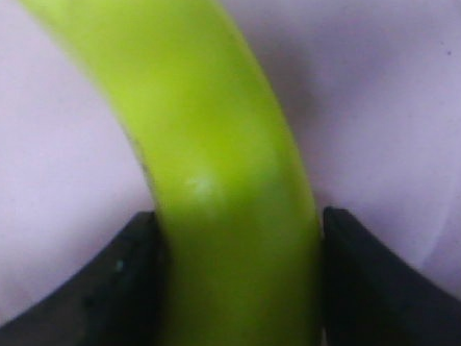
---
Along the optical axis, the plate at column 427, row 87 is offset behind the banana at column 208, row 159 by 3 centimetres.
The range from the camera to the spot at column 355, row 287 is 9 centimetres.
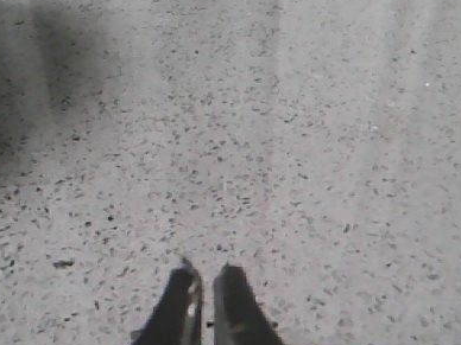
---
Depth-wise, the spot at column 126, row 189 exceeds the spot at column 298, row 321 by 4 centimetres.
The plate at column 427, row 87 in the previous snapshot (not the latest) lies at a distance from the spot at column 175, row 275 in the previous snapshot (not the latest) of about 8 centimetres.
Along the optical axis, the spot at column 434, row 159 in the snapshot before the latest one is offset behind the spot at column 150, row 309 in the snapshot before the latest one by 3 centimetres.
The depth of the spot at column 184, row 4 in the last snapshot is 33 centimetres.
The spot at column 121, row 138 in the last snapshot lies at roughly 23 centimetres from the camera.
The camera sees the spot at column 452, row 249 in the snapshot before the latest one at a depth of 13 centimetres.
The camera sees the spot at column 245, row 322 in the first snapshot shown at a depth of 10 centimetres.
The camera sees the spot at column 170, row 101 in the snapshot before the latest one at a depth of 10 centimetres.
